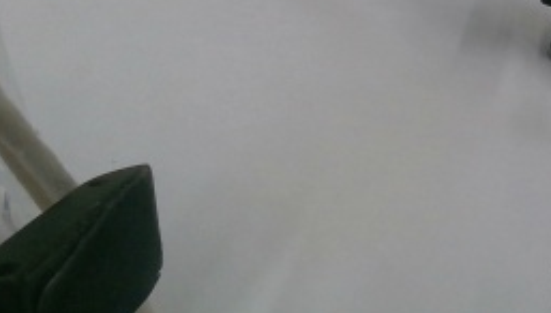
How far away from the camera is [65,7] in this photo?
0.321 metres

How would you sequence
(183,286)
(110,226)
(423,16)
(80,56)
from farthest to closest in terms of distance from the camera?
(423,16)
(80,56)
(183,286)
(110,226)

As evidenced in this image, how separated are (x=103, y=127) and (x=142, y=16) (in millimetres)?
106

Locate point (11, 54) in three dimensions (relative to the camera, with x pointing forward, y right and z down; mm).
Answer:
(286, -152, -59)

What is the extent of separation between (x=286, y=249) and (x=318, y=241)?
1.8 cm

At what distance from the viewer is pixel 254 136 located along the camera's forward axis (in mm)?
282

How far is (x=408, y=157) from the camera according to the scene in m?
0.296

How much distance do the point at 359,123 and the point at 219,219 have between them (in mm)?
120

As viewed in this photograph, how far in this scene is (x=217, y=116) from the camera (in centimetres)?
28.6

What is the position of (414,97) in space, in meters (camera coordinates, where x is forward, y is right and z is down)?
(0.336, 0.104, -0.044)

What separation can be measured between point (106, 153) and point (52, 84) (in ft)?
0.194

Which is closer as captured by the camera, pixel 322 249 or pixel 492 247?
pixel 322 249

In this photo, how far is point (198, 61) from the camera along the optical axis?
0.314m

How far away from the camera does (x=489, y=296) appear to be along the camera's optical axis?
24.2cm

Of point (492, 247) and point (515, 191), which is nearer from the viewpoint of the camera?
point (492, 247)

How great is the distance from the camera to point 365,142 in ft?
0.975

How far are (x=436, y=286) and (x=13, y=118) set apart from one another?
22.0 centimetres

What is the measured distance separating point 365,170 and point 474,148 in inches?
3.63

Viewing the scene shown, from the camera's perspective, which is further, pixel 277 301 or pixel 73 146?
pixel 73 146

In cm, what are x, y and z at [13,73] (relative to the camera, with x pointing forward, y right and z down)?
(27.7, -14.6, -4.6)

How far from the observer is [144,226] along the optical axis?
87 mm

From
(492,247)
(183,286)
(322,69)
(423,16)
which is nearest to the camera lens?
(183,286)

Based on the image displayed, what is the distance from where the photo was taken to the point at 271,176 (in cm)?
26.5
